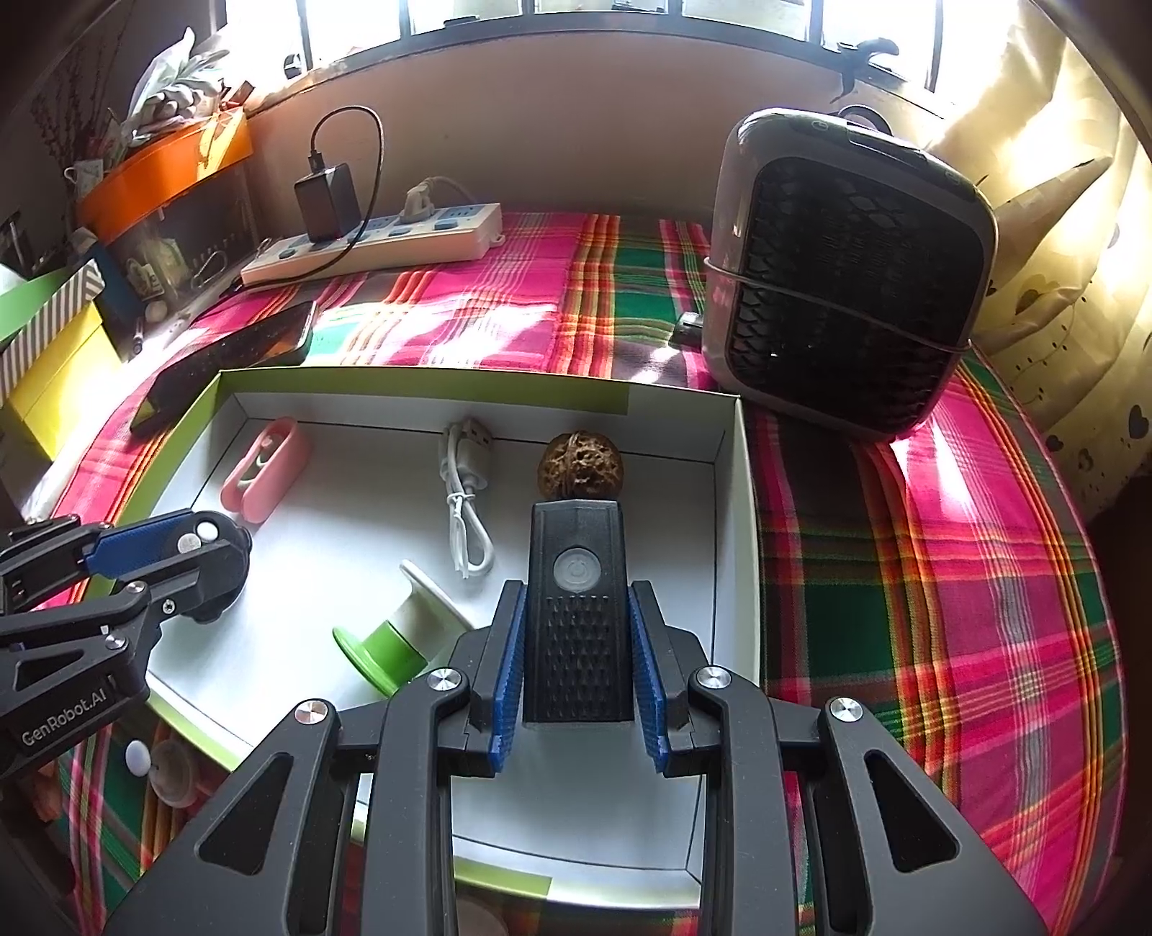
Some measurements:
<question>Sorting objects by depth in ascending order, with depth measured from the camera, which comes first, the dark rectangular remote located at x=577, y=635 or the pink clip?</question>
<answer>the dark rectangular remote</answer>
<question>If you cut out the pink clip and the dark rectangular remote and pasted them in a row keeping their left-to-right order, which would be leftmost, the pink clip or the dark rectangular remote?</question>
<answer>the pink clip</answer>
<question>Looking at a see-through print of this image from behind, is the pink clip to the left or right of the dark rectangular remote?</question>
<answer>right</answer>
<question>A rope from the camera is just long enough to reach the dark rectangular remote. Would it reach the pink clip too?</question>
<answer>no</answer>
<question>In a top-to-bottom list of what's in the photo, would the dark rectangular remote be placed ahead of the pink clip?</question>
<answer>no</answer>
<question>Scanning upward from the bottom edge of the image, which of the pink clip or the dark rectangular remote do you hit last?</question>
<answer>the pink clip</answer>
